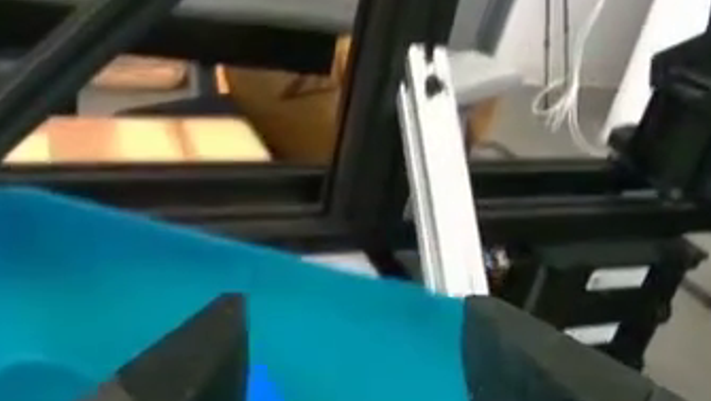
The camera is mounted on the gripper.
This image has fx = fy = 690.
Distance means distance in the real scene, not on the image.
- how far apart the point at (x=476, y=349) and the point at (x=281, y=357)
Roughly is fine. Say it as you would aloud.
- fourteen centimetres
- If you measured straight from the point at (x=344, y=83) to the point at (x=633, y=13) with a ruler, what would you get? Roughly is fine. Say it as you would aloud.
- three hundred ten centimetres
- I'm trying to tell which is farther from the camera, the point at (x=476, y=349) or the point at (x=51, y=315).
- the point at (x=51, y=315)
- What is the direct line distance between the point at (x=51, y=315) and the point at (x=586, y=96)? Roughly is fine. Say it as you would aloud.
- three hundred twenty-one centimetres
